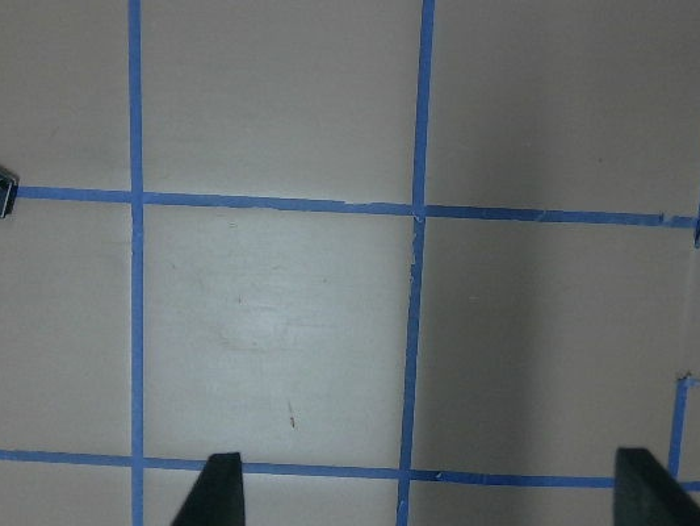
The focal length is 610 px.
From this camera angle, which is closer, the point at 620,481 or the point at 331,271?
the point at 620,481

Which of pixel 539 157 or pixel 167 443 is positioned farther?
pixel 167 443

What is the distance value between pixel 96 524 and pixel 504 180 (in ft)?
1.579

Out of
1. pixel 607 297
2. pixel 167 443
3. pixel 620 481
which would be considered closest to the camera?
pixel 620 481

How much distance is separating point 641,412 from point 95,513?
0.503 m

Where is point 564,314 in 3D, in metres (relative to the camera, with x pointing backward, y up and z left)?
(-0.523, -0.045, -0.186)

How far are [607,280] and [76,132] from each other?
1.533 ft

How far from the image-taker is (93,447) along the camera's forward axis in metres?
0.564

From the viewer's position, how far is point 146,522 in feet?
1.884

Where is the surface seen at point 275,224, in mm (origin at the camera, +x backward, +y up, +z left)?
(-523, 33, 64)

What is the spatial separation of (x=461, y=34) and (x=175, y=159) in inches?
10.21

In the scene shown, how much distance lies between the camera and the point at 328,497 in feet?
1.840

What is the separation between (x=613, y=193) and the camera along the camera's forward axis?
0.504 metres

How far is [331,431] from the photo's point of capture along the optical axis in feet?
1.807

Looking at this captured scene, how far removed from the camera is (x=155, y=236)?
53.0 centimetres

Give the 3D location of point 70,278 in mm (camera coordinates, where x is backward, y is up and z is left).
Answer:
(-540, -13, 242)

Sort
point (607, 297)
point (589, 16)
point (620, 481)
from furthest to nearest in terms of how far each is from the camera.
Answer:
point (607, 297) > point (589, 16) > point (620, 481)

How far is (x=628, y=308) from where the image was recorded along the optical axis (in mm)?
519

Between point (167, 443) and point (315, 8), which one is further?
point (167, 443)

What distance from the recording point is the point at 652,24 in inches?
18.88

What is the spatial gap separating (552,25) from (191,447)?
47.8 cm

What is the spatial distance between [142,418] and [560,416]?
14.65 inches

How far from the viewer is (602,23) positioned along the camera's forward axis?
48.1 centimetres
